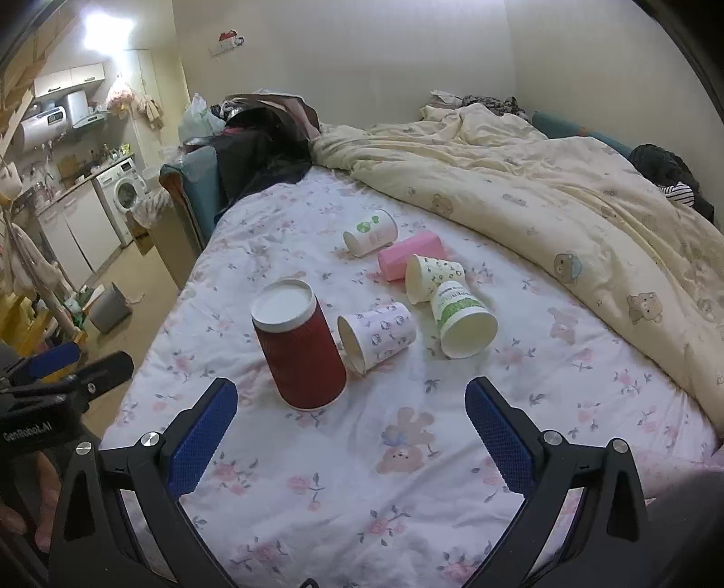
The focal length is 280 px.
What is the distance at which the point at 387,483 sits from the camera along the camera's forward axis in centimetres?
20.8

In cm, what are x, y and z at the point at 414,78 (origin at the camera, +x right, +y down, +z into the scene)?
(36.9, -128.4, 119.6)

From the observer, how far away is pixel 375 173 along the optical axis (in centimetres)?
67.3

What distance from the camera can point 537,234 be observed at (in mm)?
367

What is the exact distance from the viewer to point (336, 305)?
0.400 m

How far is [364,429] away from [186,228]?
62.5 centimetres

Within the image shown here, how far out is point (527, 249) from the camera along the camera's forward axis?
0.389m

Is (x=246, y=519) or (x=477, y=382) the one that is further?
(x=246, y=519)

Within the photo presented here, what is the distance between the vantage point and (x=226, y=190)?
651 mm

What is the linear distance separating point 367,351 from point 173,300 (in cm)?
134.7

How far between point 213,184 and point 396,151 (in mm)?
517

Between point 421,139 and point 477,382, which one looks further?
point 421,139

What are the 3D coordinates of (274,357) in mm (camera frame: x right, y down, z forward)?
(-68, 50, 239)

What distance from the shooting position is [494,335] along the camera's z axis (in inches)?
11.76

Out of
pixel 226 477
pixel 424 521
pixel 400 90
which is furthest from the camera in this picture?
pixel 400 90

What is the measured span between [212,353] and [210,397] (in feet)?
0.970

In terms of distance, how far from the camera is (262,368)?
0.329 meters
